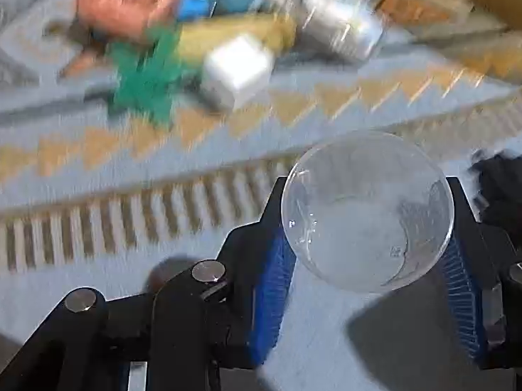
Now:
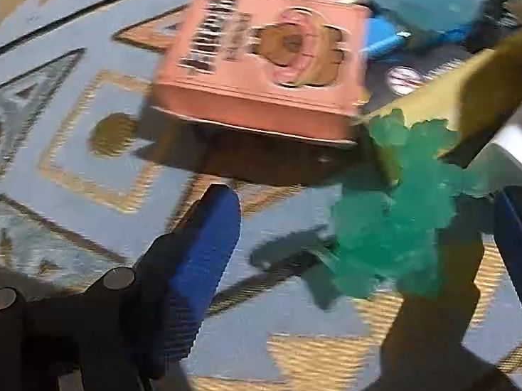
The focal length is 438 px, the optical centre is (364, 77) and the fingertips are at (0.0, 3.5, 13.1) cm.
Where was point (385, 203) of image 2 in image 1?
[145, 63]
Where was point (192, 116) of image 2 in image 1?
[89, 23]
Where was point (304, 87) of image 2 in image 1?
[132, 11]
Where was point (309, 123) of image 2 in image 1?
[130, 29]
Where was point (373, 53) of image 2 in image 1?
[191, 12]
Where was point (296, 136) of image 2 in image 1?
[124, 36]
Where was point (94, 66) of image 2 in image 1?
out of view
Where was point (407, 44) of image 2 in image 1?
[213, 11]
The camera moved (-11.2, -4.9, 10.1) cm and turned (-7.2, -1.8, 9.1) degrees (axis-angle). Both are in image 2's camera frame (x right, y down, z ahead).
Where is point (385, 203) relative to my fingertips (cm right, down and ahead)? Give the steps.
Match in image 1: (145, 63)
Lens distortion: too large to triangulate
Depth by eye ≈ 10.5 cm
Right of the camera = (x - centre x) * depth / focal length = (385 - 364) * 10.5 / 438 = 0.5 cm
Down from the camera = (y - centre y) * depth / focal length = (203 - 77) * 10.5 / 438 = 3.0 cm
From the fingertips = (right, down, depth) - fingertips = (0.5, 3.0, 10.5) - (0.0, 3.5, 13.1) = (0.5, -0.5, -2.6) cm
Between the fingers? maybe
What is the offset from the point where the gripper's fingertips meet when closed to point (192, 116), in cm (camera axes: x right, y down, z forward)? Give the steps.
Match in image 1: (89, 23)
Lens distortion: too large to triangulate
Depth by eye ≈ 11.1 cm
Right of the camera ≈ -4.6 cm
Down from the camera ≈ 1.0 cm
From the fingertips = (right, down, depth) - fingertips = (-4.6, 1.0, 11.1) - (0.0, 3.5, 13.1) = (-4.6, -2.5, -2.0) cm
Between the fingers? no
